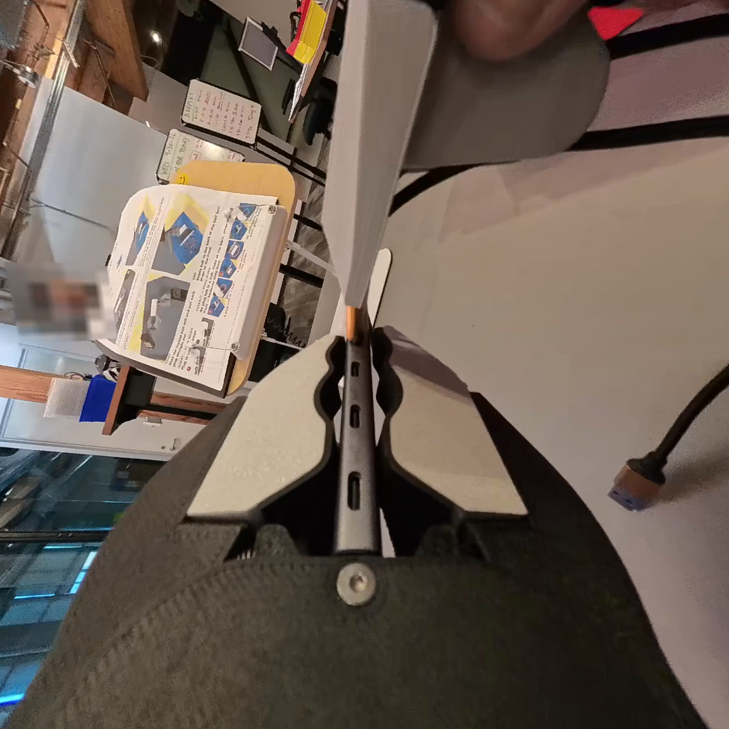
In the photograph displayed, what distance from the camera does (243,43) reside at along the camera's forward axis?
8.591ft

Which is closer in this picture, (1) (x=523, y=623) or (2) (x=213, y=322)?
(1) (x=523, y=623)

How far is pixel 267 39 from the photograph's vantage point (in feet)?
9.252

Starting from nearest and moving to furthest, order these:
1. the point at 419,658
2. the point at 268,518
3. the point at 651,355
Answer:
1. the point at 419,658
2. the point at 268,518
3. the point at 651,355

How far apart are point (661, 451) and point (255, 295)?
1.349 feet

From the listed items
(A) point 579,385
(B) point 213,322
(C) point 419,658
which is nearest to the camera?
(C) point 419,658

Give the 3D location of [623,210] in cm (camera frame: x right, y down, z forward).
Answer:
(16.5, -9.9, 20.7)

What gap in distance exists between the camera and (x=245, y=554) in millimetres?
61

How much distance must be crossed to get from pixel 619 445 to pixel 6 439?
469.0 centimetres

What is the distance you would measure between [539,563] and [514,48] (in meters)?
0.092

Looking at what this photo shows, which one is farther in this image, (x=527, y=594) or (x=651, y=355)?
(x=651, y=355)

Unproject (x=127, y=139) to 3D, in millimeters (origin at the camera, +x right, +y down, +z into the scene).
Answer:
(-2875, -2714, 3785)

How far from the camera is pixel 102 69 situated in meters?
4.687

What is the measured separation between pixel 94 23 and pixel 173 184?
721.1 centimetres

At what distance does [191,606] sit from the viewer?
0.046 meters

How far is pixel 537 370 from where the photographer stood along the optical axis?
23.3cm

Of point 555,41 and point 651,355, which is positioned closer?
point 555,41

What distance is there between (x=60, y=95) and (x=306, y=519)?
5.613 meters

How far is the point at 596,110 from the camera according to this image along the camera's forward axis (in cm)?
6.7

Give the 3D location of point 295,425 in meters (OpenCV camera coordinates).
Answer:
(-0.018, 0.016, 0.082)

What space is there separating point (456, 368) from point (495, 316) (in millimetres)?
59

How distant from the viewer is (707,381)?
0.156 meters

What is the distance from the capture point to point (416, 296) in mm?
391
